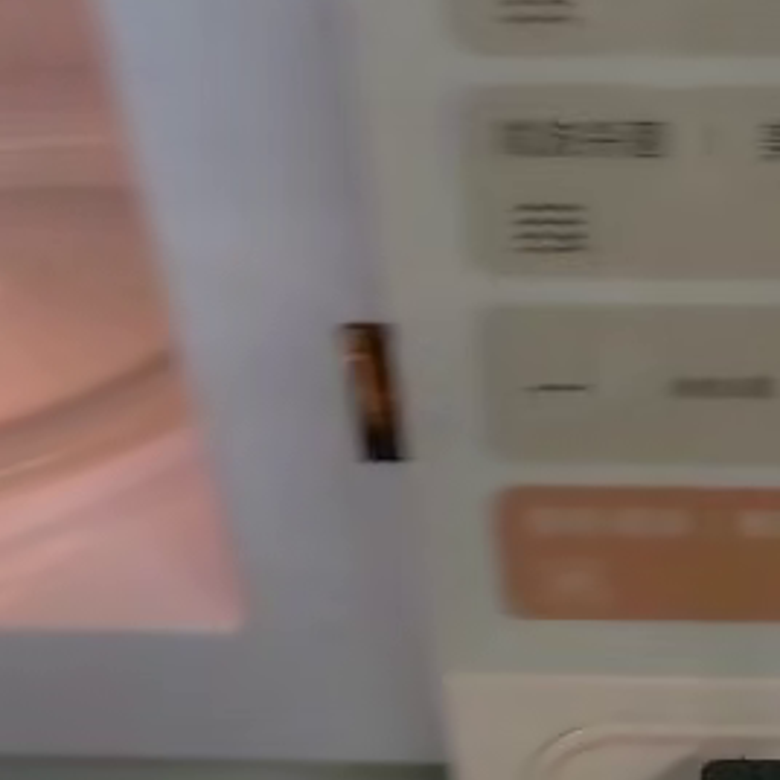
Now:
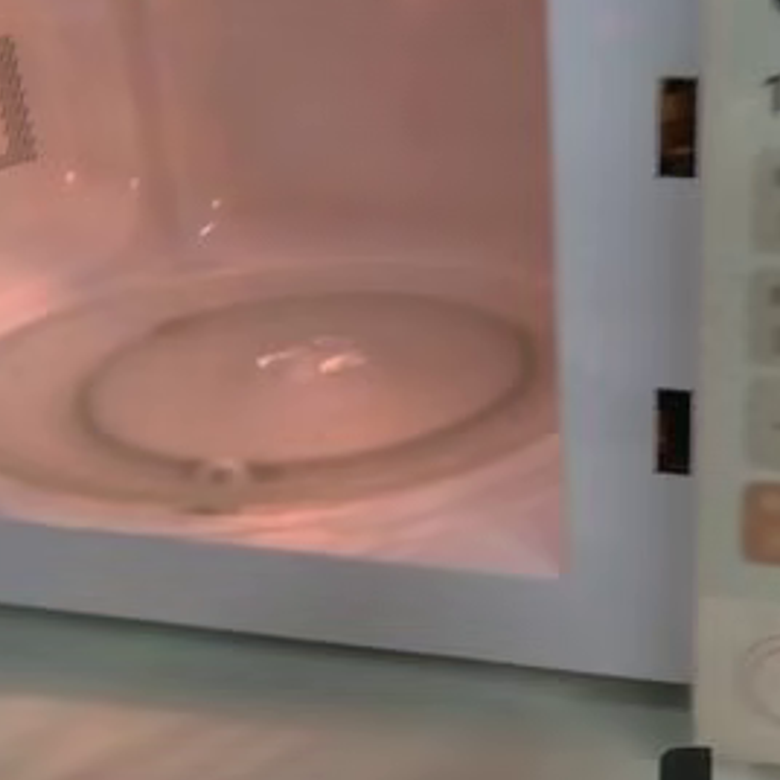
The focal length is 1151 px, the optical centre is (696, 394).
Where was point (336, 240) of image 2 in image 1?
[0, 119]
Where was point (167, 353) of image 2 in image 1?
out of view
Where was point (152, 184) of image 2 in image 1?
out of view
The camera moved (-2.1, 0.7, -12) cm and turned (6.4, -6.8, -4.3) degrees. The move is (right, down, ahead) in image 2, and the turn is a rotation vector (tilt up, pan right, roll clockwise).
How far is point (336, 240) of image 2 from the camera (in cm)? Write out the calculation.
In image 1: (0, 119)
Lens distortion: too large to triangulate
Depth by eye: about 60.9 cm
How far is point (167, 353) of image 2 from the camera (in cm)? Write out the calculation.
In image 1: out of view, so can't triangulate
Depth by eye: about 47.6 cm
